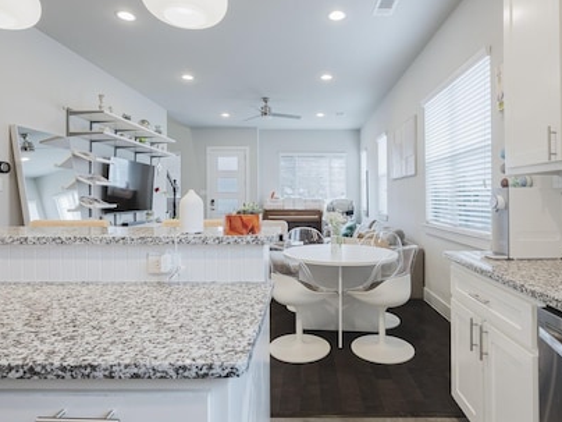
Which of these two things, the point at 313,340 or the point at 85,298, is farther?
the point at 313,340

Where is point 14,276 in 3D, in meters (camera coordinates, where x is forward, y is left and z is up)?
(1.37, 0.97, -0.23)

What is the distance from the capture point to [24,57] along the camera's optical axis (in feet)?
10.9

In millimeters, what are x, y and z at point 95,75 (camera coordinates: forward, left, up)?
(4374, 2232, 1648)

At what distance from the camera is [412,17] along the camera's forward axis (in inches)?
119

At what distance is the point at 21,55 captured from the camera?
3.30m

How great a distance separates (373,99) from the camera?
5.59 meters

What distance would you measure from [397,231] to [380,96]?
2425mm

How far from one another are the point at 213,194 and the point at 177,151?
1212 mm

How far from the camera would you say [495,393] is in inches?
55.3

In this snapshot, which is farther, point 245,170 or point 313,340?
point 245,170

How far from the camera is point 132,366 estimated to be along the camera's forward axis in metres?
0.71

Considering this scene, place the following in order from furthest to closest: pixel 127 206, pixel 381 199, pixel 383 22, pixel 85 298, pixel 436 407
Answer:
pixel 381 199 → pixel 127 206 → pixel 383 22 → pixel 436 407 → pixel 85 298

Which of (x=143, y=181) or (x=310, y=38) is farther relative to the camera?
(x=143, y=181)

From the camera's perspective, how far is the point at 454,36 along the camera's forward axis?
2.93 m

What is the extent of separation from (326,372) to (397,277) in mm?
828

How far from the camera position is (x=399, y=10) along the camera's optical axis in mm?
2901

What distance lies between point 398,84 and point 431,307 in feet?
9.67

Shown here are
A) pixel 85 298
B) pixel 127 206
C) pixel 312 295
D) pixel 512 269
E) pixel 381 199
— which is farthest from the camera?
pixel 381 199

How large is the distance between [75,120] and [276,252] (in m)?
2.80

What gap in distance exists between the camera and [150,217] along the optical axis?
18.4 ft

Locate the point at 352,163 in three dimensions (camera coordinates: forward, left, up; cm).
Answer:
(792, -166, 109)

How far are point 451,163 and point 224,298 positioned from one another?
9.18 ft
